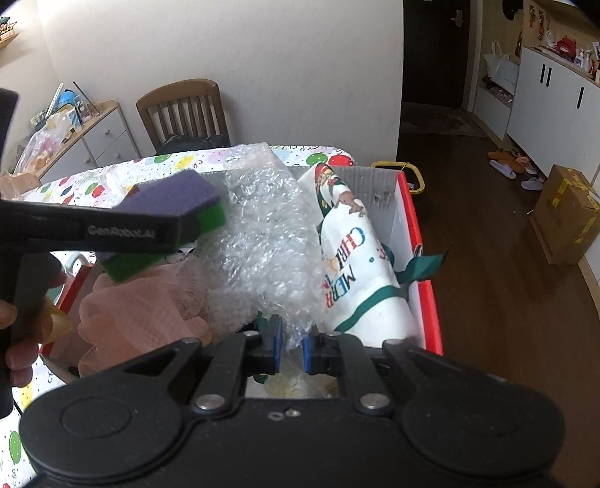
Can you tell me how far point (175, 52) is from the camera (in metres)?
0.843

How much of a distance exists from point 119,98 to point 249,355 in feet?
4.727

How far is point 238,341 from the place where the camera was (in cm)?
9.1

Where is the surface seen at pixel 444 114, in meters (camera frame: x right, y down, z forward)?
(1.414, -1.341, 2.118)

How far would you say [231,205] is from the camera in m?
0.198

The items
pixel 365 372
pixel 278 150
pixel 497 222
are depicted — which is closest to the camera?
pixel 365 372

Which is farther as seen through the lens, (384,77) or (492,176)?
(492,176)

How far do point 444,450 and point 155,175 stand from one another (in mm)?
567

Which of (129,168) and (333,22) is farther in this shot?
(333,22)

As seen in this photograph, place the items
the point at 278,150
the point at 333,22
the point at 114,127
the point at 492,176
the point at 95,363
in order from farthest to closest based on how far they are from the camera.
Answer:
the point at 492,176 > the point at 114,127 > the point at 333,22 > the point at 278,150 > the point at 95,363

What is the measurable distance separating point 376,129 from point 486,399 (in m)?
1.241

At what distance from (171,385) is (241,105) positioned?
1.213 m

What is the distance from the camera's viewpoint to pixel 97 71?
84.3 centimetres

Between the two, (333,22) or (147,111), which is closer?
(333,22)

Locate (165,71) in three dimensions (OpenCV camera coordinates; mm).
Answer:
(-553, -792, 905)

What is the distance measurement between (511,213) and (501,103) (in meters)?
1.112

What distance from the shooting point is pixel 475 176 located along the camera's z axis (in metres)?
1.535

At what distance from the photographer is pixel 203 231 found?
19.3cm

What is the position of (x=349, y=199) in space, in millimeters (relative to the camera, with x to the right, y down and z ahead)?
(34, -36, 170)

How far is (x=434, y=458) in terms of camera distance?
36 millimetres

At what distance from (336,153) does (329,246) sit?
326 mm

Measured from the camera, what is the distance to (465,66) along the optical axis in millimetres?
1835

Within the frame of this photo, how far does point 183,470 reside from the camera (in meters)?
0.035
